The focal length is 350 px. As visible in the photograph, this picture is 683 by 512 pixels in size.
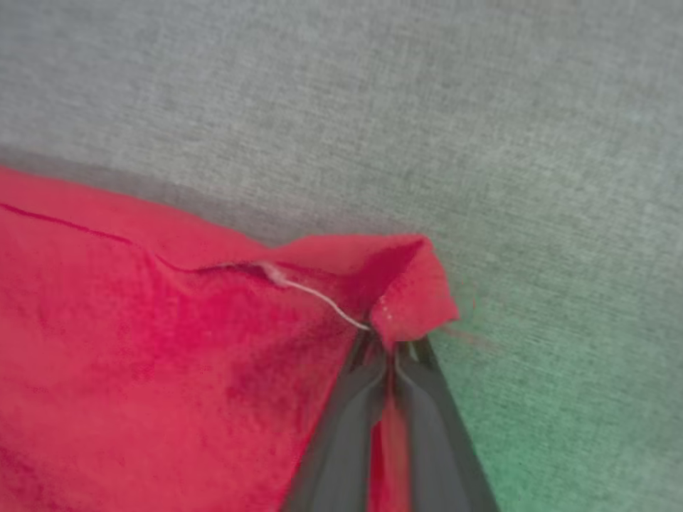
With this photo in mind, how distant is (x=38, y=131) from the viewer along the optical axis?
11.4 cm

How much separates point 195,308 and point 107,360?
0.097 ft

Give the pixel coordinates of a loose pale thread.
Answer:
[311,291]

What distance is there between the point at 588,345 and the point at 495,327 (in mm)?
26

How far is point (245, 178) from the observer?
104 millimetres

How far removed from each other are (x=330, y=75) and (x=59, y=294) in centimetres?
9.7

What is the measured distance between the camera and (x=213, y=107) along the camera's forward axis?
106 mm

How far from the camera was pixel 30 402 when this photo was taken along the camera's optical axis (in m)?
0.106

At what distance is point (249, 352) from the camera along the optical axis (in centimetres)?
9.7

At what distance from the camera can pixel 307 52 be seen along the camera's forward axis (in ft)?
0.334

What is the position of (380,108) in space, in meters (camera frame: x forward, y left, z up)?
(0.098, -0.011, 0.042)

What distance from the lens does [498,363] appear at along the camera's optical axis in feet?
0.309

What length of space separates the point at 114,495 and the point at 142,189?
8.7cm

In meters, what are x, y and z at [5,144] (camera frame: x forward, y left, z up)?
(0.116, 0.105, 0.035)

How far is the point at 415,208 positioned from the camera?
9.7cm
